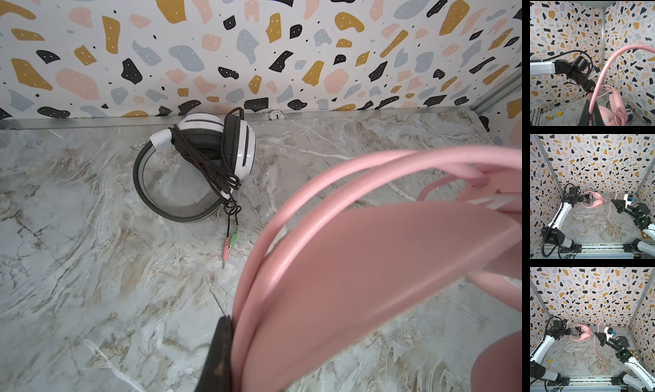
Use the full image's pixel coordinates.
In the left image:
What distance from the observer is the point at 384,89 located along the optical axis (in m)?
0.567

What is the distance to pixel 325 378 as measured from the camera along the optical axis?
1.086 feet

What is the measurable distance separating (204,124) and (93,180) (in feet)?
0.713

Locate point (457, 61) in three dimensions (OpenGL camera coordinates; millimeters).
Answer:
(433, 277, -544)

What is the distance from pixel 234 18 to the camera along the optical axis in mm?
346

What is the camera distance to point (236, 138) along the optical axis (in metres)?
0.339

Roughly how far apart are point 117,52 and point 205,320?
412mm

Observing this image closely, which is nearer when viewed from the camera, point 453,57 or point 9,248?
point 9,248

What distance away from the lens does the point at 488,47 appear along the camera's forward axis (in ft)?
1.738

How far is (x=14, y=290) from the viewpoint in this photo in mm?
276

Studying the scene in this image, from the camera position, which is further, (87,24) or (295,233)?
(87,24)

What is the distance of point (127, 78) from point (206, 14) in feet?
0.557

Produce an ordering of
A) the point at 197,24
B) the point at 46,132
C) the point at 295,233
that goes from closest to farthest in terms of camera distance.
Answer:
the point at 295,233 < the point at 197,24 < the point at 46,132

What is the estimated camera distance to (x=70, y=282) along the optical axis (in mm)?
296

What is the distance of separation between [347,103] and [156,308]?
1.924ft

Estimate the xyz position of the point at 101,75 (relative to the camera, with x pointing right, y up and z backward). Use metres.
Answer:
(-0.269, 0.189, -0.358)

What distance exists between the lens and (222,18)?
1.120 ft
